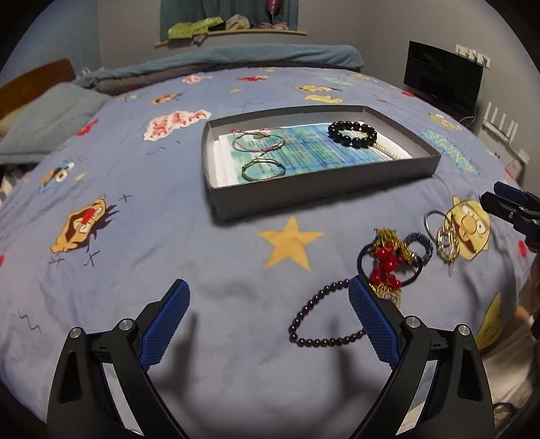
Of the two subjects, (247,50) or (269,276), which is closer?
(269,276)

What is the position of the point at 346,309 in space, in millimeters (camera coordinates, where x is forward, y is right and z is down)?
(139, 57, 65)

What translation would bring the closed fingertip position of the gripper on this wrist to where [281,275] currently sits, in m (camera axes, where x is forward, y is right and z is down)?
(0.021, 0.009, 0.004)

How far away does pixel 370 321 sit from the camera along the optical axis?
0.08 m

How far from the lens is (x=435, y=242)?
16.4cm

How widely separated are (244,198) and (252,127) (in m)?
0.19

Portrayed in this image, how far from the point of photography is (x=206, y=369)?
0.357ft

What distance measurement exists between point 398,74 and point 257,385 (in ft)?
7.13

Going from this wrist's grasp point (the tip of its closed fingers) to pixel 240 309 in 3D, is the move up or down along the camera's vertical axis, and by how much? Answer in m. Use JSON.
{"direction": "down", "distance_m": 0.025}

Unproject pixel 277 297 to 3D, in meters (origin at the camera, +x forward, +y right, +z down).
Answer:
(0.142, 0.006, 0.053)

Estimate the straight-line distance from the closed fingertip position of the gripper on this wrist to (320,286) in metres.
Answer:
0.04

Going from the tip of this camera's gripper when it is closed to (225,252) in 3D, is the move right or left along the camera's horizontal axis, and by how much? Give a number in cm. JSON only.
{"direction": "left", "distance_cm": 3.5}

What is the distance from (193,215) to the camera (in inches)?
7.24

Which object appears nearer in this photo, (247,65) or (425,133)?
(425,133)

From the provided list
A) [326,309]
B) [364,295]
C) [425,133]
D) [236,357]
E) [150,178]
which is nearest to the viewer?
[364,295]

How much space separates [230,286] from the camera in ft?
0.47

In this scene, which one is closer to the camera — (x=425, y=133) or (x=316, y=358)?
(x=316, y=358)

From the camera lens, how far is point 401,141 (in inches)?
10.56

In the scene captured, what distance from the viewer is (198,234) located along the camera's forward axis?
170 millimetres

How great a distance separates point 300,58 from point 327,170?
3.901 feet

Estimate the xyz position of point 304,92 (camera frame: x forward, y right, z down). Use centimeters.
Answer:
(49.2, 9.6, -36.4)

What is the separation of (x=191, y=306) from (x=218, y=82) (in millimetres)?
795

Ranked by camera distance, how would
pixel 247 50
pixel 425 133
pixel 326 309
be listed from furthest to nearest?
pixel 247 50, pixel 425 133, pixel 326 309

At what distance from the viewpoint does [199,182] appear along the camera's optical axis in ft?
0.73

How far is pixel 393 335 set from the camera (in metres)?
0.06

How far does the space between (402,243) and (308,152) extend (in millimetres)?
164

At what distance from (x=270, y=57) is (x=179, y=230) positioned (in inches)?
47.13
